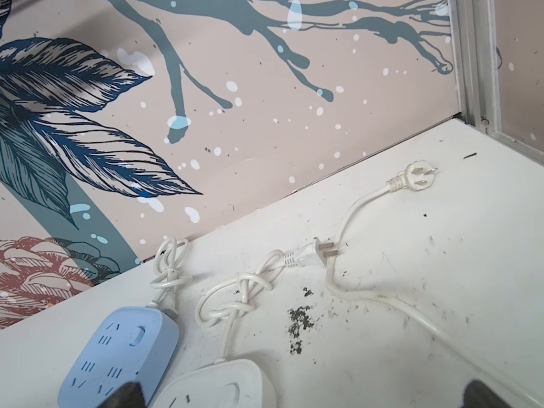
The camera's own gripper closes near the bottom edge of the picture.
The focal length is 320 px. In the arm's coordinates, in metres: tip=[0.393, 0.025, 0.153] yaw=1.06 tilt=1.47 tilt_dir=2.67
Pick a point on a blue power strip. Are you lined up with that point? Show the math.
Blue power strip: at (119, 362)
Going straight down, the gripper lands: below the picture
Error right in the picture ≈ -0.221 m
Error up in the picture ≈ 0.128 m
Picture right, in the arm's axes = (cos(yaw), sin(yaw)) = (cos(1.06), sin(1.06)) = (0.489, 0.872)
Picture up, in the arm's axes = (-sin(yaw), cos(yaw)) = (-0.872, 0.489)
Move = error right × picture right + error up × picture up = -0.221 × (0.489, 0.872) + 0.128 × (-0.872, 0.489) = (-0.220, -0.130) m
New position = tip + move = (0.393, 0.025) + (-0.220, -0.130) = (0.173, -0.105) m
Length of the move = √((-0.220)² + (-0.130)²) = 0.256 m
Lined up (within 0.02 m)? 0.256 ≥ 0.02, so no
